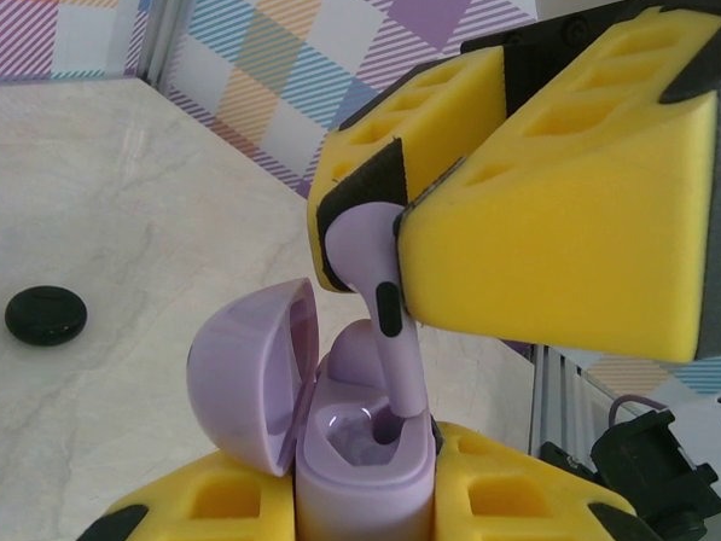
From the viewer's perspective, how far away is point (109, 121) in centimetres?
57.8

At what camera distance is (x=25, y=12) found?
540mm

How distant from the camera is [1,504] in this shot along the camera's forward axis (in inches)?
10.07

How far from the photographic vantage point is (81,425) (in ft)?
1.001

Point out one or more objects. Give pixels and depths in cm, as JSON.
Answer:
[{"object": "lavender earbud", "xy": [367, 252], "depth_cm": 6.5}, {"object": "lavender charging case", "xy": [364, 483], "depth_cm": 5.9}, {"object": "black round case", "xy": [47, 313], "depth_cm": 33.1}, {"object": "lid", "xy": [255, 370], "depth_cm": 6.2}]

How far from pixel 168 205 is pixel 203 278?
0.363ft

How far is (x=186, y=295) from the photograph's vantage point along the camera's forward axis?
0.433 metres

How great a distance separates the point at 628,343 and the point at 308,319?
55mm

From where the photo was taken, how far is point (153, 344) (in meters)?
0.378

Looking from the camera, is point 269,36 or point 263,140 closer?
point 269,36

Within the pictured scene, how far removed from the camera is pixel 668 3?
7.9cm

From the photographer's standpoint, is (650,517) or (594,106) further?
(650,517)

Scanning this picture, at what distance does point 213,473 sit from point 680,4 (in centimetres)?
10.3

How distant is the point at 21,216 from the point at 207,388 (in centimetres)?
44.1

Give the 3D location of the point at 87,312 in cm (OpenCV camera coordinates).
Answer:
(-21.4, 3.3, 36.9)

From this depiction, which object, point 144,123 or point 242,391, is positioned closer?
point 242,391

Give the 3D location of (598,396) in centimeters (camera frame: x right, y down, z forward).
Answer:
(34.3, 18.2, 67.6)

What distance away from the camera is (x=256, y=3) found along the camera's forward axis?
2.220 feet
